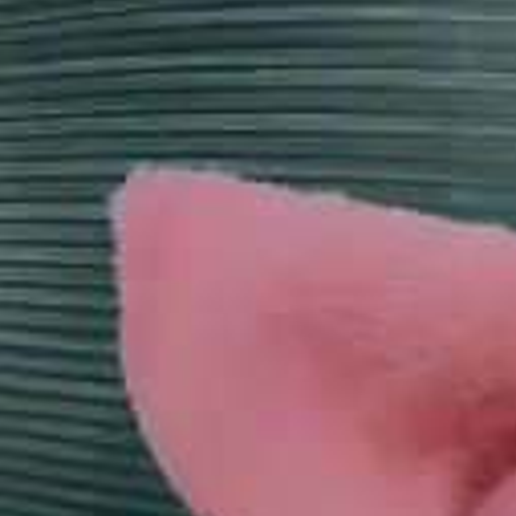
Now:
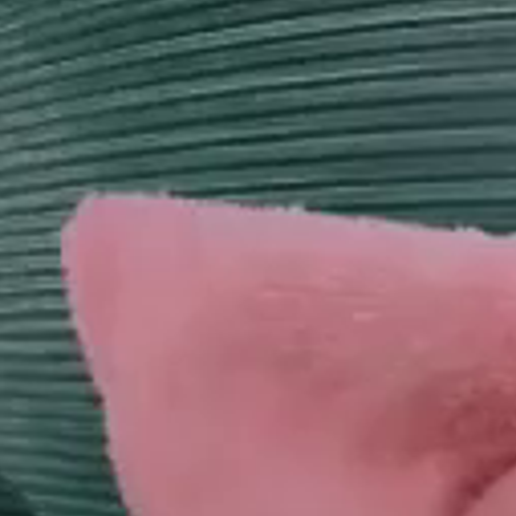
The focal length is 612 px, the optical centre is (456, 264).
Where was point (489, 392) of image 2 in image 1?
moved
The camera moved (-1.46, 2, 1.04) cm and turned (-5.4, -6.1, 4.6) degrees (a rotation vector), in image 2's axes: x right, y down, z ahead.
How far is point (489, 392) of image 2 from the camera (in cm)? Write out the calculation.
Match in image 1: it moved, so can't triangulate
Depth: about 8.1 cm
